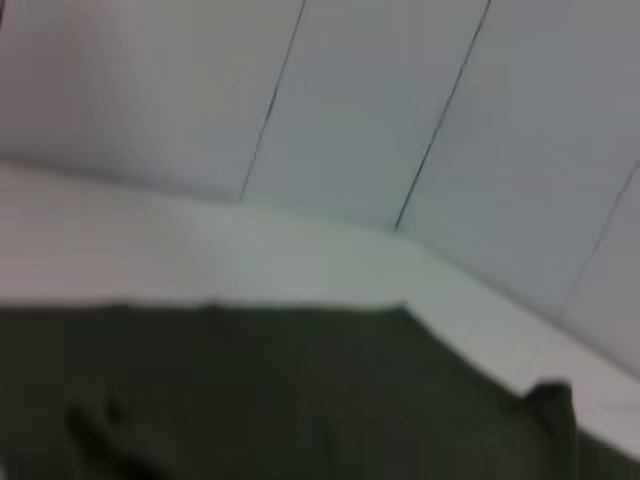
[request] Could you estimate how far the panelled wall at (420, 111) is from the camera? (in cm) Answer in a sentence.
[reply] Relative to the camera, the panelled wall at (420, 111) sits at a depth of 108.8 centimeters.
[request] Depth estimate for pixel (549, 364), please. (in cm) Answer in a sentence.
[reply] The image puts pixel (549, 364) at a depth of 76.9 centimeters.
[request] Give me the depth of the shirt at (250, 391). (in cm) Answer in a sentence.
[reply] The distance from the camera to the shirt at (250, 391) is 46.5 centimeters.
[request] Pixel (563, 277) is how far from the camera? (in cm) Answer in a sentence.
[reply] Pixel (563, 277) is at a depth of 93.4 centimeters.
[request] Now determine: pixel (464, 29) or pixel (258, 377), which is farther from the camera? Answer in a sentence.
[reply] Of pixel (464, 29) and pixel (258, 377), the camera is farther from pixel (464, 29).
[request] Which is nearer to us in this shot, pixel (344, 391) or pixel (309, 15)? Answer in a sentence.
[reply] When pixel (344, 391) and pixel (309, 15) are compared by distance to the camera, the closer is pixel (344, 391).
[request] Find the distance between pixel (314, 77) and the camera. (in cm) Answer in a sentence.
[reply] In camera coordinates, pixel (314, 77) has a depth of 94.6 centimeters.
